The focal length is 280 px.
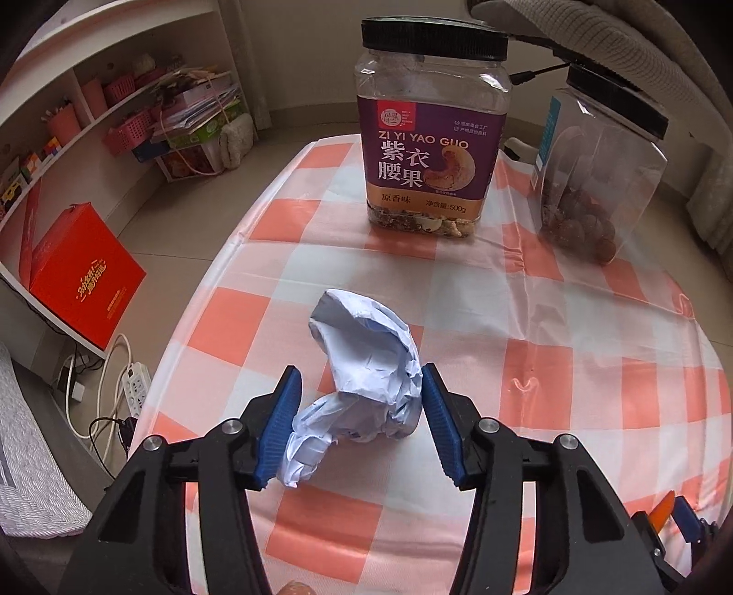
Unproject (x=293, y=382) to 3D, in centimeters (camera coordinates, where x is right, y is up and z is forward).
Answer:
(-2.6, -3.1, 10.6)

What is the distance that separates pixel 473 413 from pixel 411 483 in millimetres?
76

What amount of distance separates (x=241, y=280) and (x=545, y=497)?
0.232 metres

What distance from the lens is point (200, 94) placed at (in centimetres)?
60.9

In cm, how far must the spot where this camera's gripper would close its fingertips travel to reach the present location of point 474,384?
7.2

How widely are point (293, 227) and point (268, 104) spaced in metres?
1.023

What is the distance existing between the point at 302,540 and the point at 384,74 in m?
0.262

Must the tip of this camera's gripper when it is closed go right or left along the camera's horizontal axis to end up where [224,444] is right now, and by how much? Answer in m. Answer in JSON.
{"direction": "left", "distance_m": 0.037}

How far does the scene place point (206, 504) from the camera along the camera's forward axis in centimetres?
4.4

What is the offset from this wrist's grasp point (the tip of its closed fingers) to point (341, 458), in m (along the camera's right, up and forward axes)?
(-0.010, -0.051, 0.009)

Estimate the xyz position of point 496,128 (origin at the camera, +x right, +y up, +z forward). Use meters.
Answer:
(0.080, 0.102, 0.128)

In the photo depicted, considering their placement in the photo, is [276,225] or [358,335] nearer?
[358,335]

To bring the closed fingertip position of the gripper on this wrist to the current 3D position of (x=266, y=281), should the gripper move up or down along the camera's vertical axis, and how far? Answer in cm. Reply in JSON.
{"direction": "up", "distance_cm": 5.1}

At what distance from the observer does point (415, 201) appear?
0.193 m

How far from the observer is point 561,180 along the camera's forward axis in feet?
0.536

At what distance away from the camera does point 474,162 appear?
0.152 metres

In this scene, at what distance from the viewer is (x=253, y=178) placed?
78.9 centimetres

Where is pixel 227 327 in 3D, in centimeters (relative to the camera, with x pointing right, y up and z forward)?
(-9.8, -1.8, 19.1)

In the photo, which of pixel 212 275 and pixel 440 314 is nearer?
pixel 440 314

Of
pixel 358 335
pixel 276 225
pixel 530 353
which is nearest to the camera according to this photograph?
pixel 358 335

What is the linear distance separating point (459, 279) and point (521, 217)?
102 millimetres

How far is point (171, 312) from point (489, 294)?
0.635m

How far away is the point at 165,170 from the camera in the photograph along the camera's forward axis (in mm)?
860

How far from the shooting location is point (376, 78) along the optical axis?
120mm

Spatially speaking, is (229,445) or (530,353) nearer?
(229,445)

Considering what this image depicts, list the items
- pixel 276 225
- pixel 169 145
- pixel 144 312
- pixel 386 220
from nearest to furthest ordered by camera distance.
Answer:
pixel 386 220 → pixel 276 225 → pixel 144 312 → pixel 169 145

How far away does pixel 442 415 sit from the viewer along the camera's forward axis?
84mm
